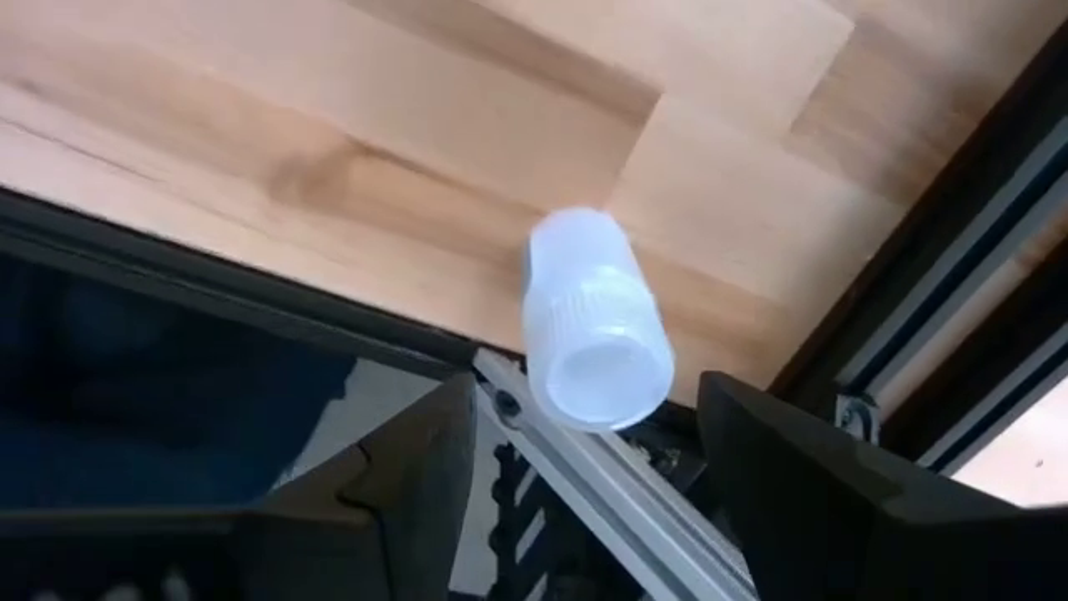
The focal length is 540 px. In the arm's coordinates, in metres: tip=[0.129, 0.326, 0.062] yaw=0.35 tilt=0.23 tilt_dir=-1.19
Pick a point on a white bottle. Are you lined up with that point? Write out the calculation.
White bottle: pixel (594, 318)
Going straight down, the gripper lands at: (594, 360)
Offset right in the picture ≈ 0.000 m
Offset up in the picture ≈ 0.006 m
Picture right, in the arm's axes = (cos(yaw), sin(yaw)) = (cos(0.35), sin(0.35)) = (0.939, 0.343)
Picture up, in the arm's axes = (-sin(yaw), cos(yaw)) = (-0.343, 0.939)
Move = offset right × picture right + offset up × picture up = 0.000 × (0.939, 0.343) + 0.006 × (-0.343, 0.939) = (-0.002, 0.006) m
New position = tip + move = (0.129, 0.326) + (-0.002, 0.006) = (0.127, 0.332) m
Distance to move = √((-0.002)² + 0.006²) = 0.006 m
Lined up (within 0.02 m)? 0.006 < 0.02, so yes
